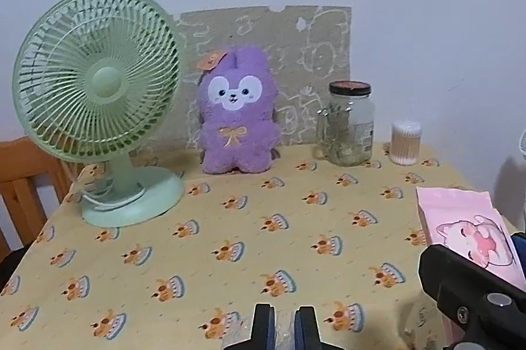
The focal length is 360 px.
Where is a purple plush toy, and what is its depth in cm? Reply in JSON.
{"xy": [239, 134], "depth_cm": 55.6}
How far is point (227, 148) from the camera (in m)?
0.564
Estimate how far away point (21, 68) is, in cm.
28.0
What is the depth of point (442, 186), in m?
0.535
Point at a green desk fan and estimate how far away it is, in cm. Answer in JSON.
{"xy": [98, 66], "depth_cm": 32.2}
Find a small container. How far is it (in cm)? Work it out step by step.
Position in the image: (347, 118)
Edges: (317, 122), (374, 124)
Apparent size = √((374 - 317)² + (124 - 122)²) = 57 px
Physical size ≈ 9.7 cm
Depth = focal length · physical size / apparent size = 360 · 9.7 / 57 = 61.3 cm
